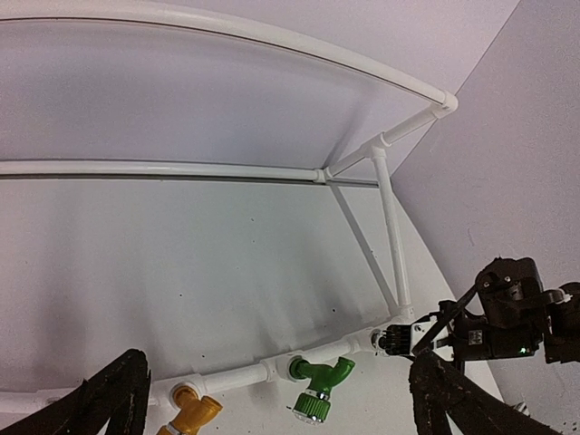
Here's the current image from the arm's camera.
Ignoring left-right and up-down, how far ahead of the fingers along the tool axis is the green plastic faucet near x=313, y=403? Approx. 11.0 cm.
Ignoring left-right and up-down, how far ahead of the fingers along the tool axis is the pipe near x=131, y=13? Approx. 20.2 cm.
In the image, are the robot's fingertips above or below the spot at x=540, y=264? In the image, the robot's fingertips are below the spot at x=540, y=264.
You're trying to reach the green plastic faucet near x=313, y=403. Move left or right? The green plastic faucet near x=313, y=403? right.
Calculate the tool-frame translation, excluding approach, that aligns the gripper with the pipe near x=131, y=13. The gripper should go 13.3 cm left and 15.4 cm up.
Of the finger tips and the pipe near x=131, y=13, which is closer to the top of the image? The pipe near x=131, y=13 is nearer the top of the image than the finger tips.
